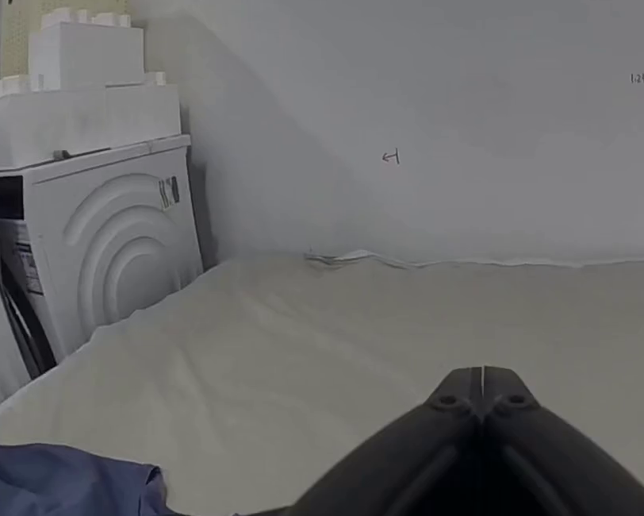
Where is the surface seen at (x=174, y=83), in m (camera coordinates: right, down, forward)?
(-0.519, -0.535, 1.400)

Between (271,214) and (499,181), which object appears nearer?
(499,181)

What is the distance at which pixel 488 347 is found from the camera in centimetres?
68.3

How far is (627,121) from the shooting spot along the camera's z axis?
2.817 feet

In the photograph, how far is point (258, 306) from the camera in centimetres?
93.5

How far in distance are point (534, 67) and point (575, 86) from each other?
11.4 centimetres

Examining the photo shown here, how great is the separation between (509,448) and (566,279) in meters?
0.920

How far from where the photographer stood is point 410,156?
1.129 metres

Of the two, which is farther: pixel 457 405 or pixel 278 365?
pixel 278 365

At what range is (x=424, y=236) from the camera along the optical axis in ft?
3.877

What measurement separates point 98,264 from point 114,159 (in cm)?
24.5

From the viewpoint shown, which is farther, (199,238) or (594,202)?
(199,238)

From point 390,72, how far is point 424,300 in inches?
23.41

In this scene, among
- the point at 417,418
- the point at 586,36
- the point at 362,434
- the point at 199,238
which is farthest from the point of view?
the point at 199,238

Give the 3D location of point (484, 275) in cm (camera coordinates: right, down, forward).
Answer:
(35.1, 4.2, 94.6)

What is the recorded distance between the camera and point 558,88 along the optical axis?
910 mm

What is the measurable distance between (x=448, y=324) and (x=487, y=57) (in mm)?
657

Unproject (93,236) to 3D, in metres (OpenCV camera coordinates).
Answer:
(-0.538, -0.030, 0.999)

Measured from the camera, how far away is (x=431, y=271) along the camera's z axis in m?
1.006

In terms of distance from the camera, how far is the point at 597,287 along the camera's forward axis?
2.579ft

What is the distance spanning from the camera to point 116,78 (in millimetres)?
1066

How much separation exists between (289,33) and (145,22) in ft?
1.993

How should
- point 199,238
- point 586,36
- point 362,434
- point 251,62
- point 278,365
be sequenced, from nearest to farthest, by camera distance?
point 362,434
point 278,365
point 586,36
point 251,62
point 199,238
